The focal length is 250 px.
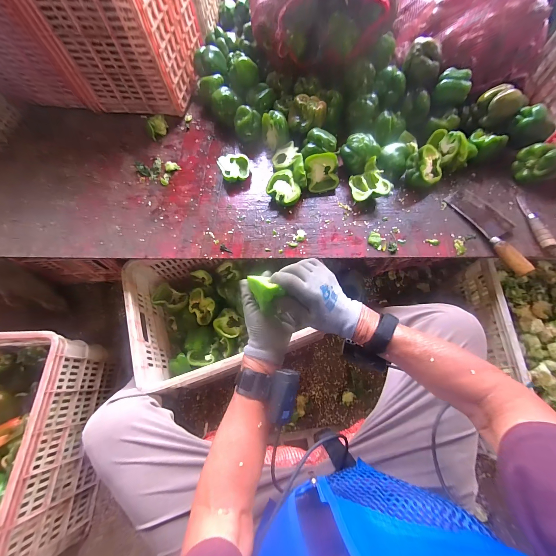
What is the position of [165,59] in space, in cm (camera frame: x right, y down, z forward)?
(-31.5, -61.0, 69.7)

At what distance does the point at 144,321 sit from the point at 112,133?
61.9 centimetres

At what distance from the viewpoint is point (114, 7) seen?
0.605m

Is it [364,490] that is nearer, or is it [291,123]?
[364,490]

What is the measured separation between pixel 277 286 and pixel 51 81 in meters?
1.069

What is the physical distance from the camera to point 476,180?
2.214 feet

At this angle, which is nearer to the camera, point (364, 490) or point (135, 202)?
point (364, 490)

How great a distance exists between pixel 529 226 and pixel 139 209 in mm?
981

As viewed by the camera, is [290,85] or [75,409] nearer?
[75,409]

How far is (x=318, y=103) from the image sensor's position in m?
0.668

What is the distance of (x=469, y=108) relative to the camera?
697 millimetres

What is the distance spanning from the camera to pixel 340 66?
0.692 meters

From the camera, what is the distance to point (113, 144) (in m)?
0.780

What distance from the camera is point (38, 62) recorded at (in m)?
0.754

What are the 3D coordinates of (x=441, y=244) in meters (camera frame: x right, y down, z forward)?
(0.395, -0.081, 0.604)

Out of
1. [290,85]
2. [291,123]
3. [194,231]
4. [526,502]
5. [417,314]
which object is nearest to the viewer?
[526,502]

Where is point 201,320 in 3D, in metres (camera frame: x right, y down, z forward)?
(-0.232, 0.130, 0.759)

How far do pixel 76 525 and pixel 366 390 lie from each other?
897 millimetres

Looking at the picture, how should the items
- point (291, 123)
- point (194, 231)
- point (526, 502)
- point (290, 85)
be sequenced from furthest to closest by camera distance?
point (290, 85), point (291, 123), point (194, 231), point (526, 502)

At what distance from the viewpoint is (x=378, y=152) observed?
2.125 ft

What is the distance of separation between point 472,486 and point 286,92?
1037 millimetres

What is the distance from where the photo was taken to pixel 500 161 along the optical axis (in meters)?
0.671

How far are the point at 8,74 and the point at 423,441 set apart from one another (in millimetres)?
1520
